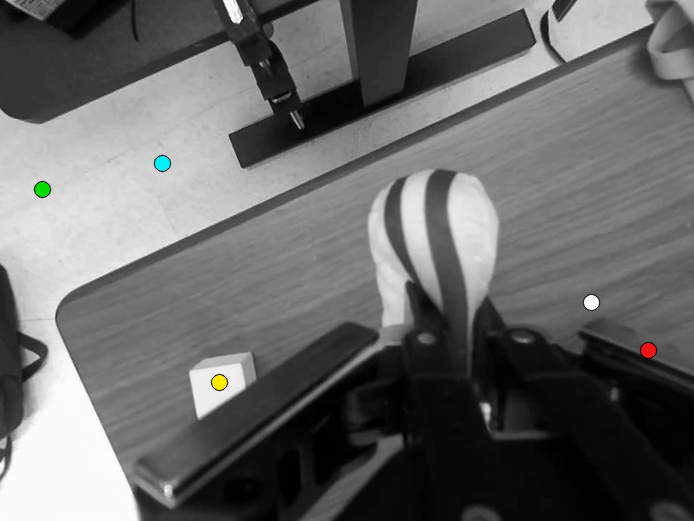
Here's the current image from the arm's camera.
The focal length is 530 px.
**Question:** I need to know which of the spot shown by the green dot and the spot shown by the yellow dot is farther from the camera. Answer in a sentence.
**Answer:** My answer is the spot shown by the green dot.

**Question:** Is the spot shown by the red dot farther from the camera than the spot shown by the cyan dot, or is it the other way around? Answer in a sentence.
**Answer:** The spot shown by the cyan dot is deeper.

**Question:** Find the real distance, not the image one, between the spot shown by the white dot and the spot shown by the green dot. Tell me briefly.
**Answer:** About 1147 millimetres.

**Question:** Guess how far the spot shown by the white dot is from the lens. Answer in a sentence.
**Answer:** It's 300 millimetres away.

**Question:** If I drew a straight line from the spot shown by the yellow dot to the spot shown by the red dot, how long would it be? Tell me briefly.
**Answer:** About 223 millimetres apart.

